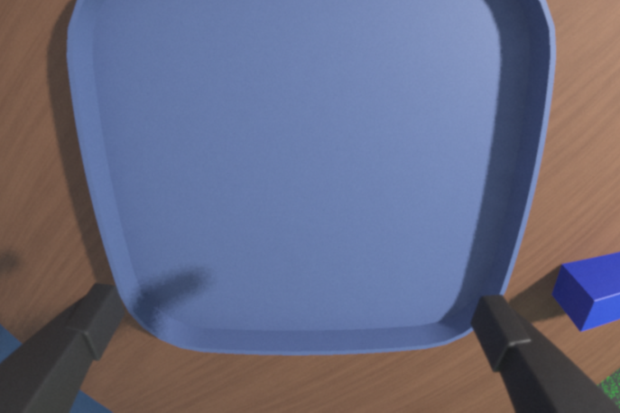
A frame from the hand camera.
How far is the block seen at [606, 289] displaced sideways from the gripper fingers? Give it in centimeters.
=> 19.6 cm to the right
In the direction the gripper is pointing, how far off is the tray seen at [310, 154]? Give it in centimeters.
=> 8.9 cm
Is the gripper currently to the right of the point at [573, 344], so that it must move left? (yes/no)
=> No
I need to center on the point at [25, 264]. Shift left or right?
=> Left
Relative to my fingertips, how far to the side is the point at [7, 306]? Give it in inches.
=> 9.6 in to the left
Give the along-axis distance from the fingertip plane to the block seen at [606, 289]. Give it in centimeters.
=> 5.9 cm
